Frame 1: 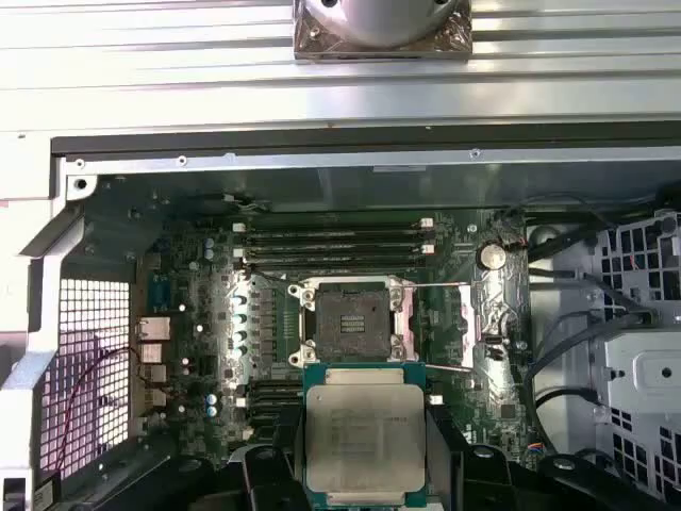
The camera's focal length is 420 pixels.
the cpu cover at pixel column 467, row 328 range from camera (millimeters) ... 336
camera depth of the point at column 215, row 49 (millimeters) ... 382
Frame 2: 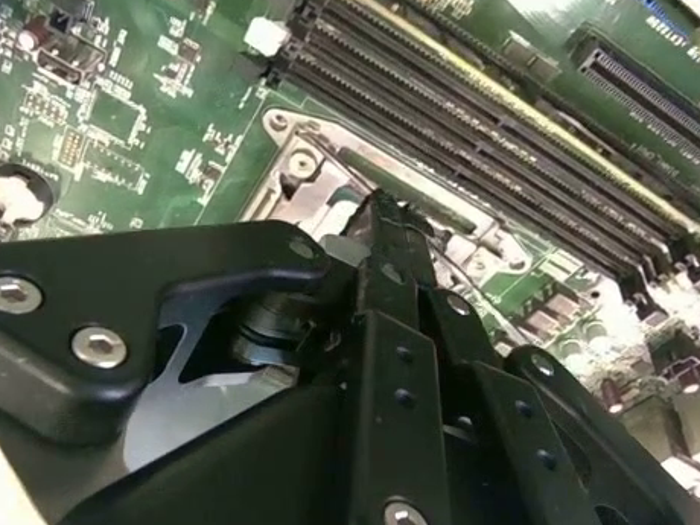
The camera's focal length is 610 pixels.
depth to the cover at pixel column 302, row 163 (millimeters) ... 187
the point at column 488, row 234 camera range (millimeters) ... 200
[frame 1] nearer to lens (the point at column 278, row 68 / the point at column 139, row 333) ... point at column 139, row 333
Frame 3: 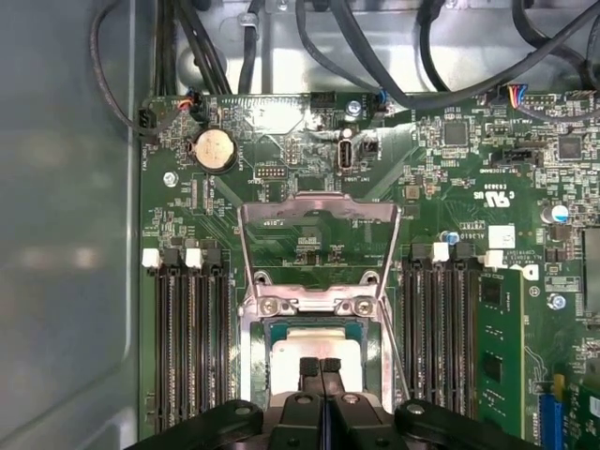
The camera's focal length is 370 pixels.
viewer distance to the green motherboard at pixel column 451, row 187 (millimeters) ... 188
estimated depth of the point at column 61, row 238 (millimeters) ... 134
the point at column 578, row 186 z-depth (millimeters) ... 186
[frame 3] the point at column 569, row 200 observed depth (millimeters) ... 187
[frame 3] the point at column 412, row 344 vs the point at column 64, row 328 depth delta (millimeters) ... 48
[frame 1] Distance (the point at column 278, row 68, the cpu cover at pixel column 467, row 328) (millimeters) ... 280
